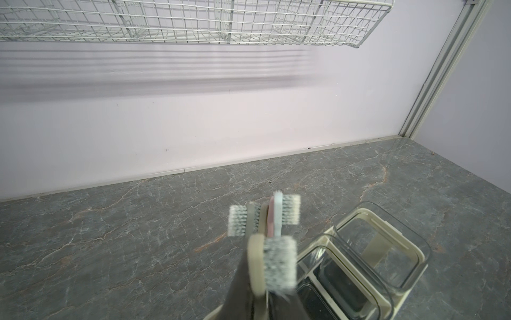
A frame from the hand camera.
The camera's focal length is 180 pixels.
the cream toothbrush at (x=255, y=266) distance (gripper tips) (cm): 3.0
